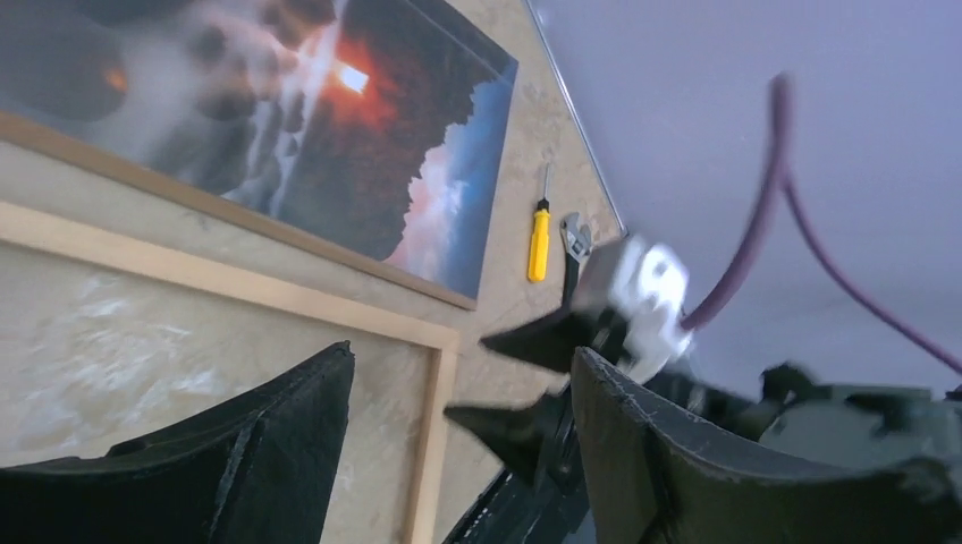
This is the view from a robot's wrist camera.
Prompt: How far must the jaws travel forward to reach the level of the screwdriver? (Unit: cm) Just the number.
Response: 34.7

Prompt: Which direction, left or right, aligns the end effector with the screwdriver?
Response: right

